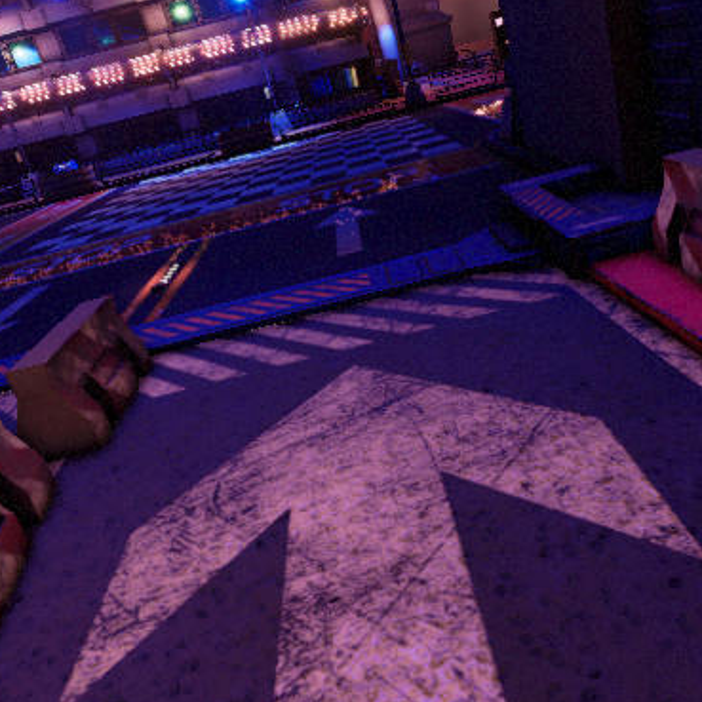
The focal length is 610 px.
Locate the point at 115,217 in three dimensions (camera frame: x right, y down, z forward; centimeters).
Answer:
(-650, -377, 1658)

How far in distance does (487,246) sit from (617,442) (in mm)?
3538

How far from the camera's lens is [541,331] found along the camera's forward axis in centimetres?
492

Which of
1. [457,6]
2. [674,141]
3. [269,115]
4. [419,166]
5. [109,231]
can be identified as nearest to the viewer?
[674,141]

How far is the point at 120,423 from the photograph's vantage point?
5.42 m

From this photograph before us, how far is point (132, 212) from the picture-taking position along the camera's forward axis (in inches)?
660

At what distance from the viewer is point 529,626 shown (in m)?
2.76

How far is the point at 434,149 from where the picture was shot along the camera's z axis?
14.0m

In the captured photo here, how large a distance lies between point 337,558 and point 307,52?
89.5ft

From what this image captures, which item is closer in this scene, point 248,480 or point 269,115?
point 248,480

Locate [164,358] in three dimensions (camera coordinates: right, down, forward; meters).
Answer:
(-1.93, 0.03, 6.47)

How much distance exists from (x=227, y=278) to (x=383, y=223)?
247cm

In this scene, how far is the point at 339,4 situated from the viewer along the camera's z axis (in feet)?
85.8

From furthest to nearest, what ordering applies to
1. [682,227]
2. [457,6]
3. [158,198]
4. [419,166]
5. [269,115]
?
[457,6] > [269,115] > [158,198] > [419,166] > [682,227]

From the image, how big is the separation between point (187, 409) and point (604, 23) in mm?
5832

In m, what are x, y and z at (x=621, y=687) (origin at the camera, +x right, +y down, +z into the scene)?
(1.00, 1.21, 2.45)

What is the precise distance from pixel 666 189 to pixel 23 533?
542 cm

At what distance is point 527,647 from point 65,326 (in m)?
4.52

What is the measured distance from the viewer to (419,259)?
6.97 meters

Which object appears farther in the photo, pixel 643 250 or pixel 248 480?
pixel 643 250

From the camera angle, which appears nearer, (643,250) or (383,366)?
(383,366)

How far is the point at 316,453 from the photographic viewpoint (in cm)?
426

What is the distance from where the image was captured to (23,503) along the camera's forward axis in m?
4.33
